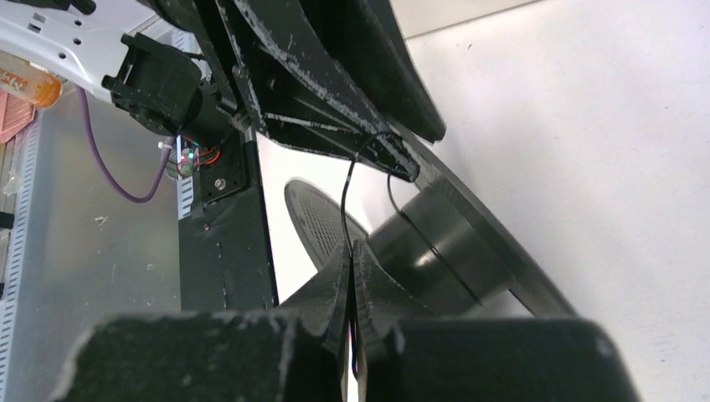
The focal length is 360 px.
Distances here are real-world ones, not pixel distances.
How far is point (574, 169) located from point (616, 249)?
0.07 metres

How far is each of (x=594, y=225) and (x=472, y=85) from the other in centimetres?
17.5

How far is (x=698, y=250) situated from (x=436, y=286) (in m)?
0.22

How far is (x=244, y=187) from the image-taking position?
17.46 inches

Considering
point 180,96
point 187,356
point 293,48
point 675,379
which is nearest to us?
point 187,356

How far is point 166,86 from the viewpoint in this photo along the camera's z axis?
0.39 m

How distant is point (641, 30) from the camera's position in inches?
12.44

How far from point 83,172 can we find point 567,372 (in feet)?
2.42

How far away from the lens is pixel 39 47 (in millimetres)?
326

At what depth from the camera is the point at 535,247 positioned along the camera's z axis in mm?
301

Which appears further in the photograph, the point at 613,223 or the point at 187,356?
the point at 613,223

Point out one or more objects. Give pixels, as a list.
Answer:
- thin dark cable [343, 213]

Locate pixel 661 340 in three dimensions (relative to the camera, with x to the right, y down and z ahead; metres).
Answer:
(0.223, 0.101, 0.253)

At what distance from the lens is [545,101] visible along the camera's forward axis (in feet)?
1.09

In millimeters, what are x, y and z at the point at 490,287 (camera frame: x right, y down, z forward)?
(76, 48, 195)

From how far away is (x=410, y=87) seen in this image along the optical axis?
168mm

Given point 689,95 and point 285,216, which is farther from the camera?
point 285,216

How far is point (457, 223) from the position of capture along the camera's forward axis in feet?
0.61
